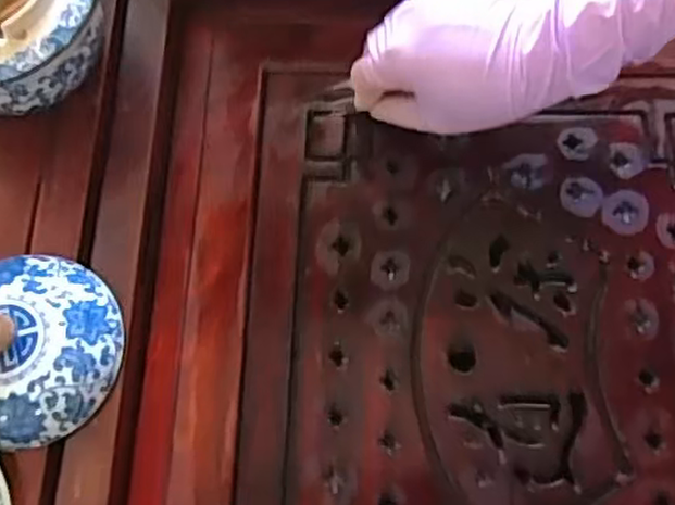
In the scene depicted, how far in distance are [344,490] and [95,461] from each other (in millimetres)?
128

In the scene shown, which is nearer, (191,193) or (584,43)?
(584,43)

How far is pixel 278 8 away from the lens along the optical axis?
503mm

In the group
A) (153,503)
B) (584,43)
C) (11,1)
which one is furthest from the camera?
(11,1)

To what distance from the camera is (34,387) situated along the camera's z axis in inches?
15.00

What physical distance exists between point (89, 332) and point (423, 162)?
21.6cm

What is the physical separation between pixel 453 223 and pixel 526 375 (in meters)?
0.099

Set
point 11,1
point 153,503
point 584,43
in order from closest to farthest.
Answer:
point 584,43
point 153,503
point 11,1

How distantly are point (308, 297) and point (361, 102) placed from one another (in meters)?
0.119

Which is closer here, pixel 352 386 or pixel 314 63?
pixel 352 386

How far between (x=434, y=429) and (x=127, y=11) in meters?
0.315

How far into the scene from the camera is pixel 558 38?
1.216 ft

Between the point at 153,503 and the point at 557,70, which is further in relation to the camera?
the point at 153,503

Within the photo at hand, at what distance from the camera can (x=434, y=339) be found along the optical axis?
0.443 meters

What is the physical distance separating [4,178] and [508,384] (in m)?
0.308

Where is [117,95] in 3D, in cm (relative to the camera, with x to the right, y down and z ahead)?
(-13.3, -9.6, 47.6)

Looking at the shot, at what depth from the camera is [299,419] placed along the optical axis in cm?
43.6

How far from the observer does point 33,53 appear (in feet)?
1.284

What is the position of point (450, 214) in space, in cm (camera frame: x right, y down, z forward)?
(6.8, -2.3, 46.8)

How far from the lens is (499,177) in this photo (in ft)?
1.540

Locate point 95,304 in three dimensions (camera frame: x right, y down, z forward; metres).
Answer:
(-0.124, 0.027, 0.404)

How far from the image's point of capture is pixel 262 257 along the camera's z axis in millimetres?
471

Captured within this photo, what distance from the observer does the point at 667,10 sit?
0.345 metres
